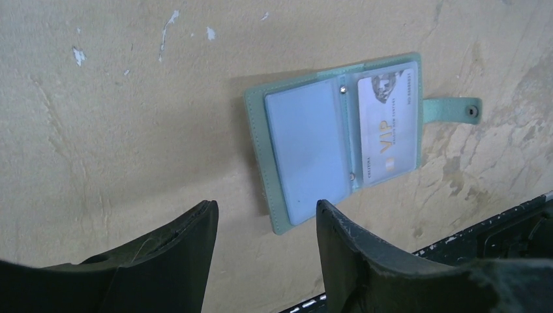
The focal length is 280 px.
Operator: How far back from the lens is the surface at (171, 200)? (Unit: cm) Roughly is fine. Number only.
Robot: 18
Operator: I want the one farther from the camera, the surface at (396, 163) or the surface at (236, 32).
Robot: surface at (396, 163)
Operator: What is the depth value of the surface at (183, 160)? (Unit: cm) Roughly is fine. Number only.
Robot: 18
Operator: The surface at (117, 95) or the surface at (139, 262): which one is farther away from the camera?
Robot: surface at (117, 95)
